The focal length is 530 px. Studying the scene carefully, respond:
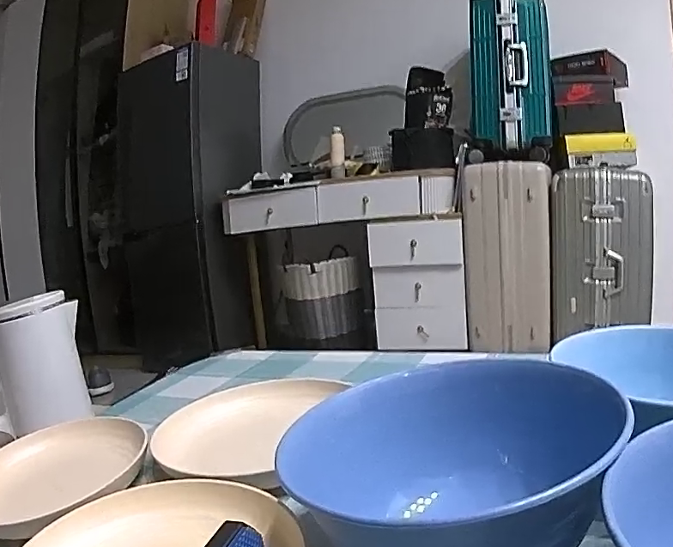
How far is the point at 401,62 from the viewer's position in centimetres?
247.0

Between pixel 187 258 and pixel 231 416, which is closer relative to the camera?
pixel 231 416

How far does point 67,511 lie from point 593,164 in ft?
6.59

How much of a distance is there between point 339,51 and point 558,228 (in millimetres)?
1516

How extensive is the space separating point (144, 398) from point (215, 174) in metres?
1.94

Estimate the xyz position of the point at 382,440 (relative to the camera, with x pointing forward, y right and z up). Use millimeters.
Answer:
(323, 28, -106)

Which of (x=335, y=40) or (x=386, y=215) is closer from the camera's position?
(x=386, y=215)

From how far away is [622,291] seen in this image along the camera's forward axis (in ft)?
5.61

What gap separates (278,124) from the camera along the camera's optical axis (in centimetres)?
278.7

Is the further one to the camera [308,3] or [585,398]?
[308,3]

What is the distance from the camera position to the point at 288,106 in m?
2.75

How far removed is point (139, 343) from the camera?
106.86 inches

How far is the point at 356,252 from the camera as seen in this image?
2437 millimetres

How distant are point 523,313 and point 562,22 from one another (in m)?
1.44

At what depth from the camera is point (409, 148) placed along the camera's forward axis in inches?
81.03

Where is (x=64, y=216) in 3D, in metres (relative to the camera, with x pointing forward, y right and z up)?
(3.003, -1.743, 0.428)

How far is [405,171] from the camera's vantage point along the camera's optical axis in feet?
6.72

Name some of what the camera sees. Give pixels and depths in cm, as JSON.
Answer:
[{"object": "bowls", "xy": [457, 483], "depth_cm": 31.1}]
